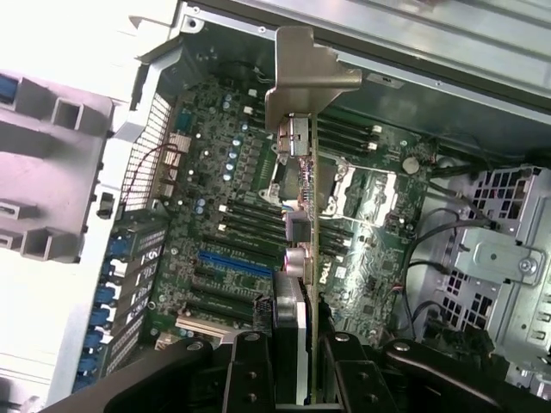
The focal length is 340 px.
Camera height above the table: 41.8cm
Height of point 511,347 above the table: 9.7cm
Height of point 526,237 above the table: 9.5cm
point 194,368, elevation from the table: 32.4cm
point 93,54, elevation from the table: 0.0cm
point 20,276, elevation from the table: 0.0cm
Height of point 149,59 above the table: 15.7cm
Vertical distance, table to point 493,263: 9.7cm
